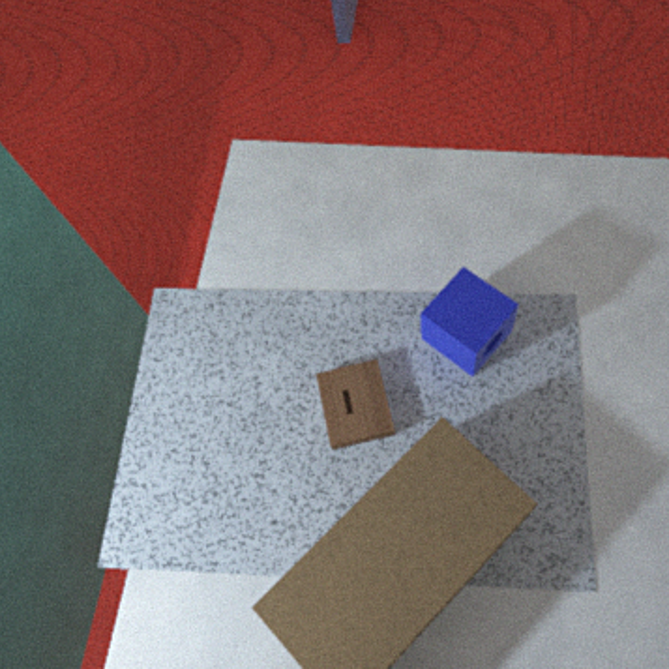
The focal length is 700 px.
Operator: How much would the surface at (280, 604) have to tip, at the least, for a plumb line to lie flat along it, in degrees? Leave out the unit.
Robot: 90
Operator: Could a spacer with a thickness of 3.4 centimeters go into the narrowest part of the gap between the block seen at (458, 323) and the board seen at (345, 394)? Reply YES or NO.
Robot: YES
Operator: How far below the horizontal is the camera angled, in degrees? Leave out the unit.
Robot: 65
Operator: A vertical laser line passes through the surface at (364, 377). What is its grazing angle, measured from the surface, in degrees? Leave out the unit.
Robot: 90
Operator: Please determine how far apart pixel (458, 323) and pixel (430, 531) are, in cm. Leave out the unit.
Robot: 18.7
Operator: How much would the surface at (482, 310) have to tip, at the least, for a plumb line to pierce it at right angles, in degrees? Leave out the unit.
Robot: 0
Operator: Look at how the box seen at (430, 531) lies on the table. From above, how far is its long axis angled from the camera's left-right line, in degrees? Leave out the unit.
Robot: 43
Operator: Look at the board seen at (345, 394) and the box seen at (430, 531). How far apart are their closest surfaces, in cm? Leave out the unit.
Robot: 2.9
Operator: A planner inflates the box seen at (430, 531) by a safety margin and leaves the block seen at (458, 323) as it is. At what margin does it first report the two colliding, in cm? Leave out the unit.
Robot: 6.4
